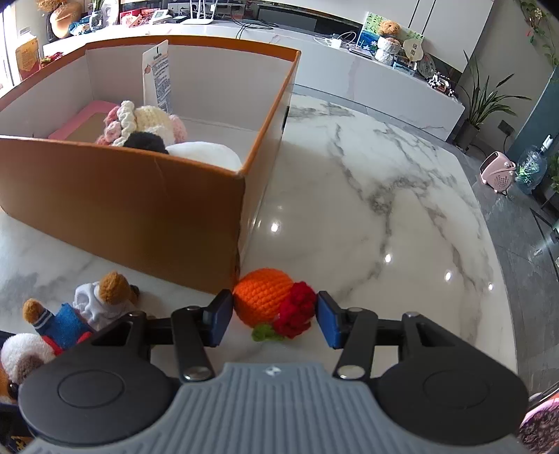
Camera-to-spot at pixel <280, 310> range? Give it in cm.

13.2

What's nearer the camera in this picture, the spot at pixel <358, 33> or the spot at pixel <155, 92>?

spot at pixel <155, 92>

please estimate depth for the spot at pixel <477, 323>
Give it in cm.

20.7

